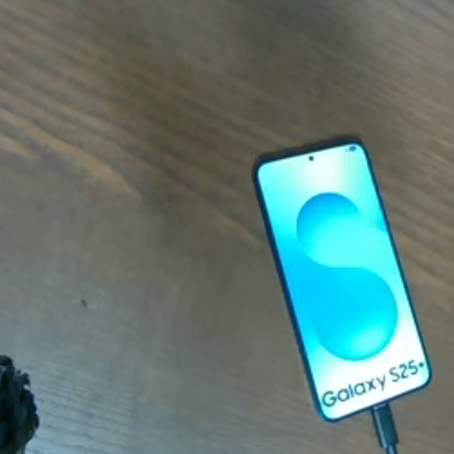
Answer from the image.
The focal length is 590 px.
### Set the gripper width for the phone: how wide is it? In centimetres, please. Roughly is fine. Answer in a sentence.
Measured across, the phone comes to 8 cm.

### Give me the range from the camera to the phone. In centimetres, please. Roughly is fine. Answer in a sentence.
The z-distance from the camera to the phone is 36 cm.

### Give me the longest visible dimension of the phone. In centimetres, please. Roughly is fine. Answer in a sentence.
The length of the phone is about 16 cm.

